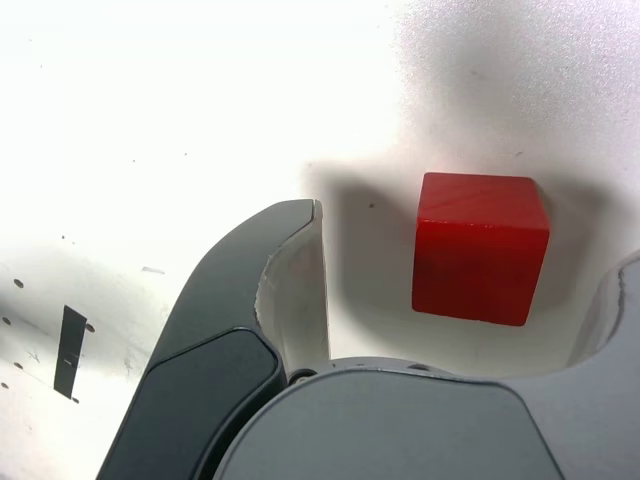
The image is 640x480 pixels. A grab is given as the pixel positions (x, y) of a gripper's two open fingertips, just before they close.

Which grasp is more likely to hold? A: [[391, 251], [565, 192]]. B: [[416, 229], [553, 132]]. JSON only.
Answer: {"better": "A", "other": "finger_hits_object"}

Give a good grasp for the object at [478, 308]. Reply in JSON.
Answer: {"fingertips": [[391, 225], [559, 237]]}

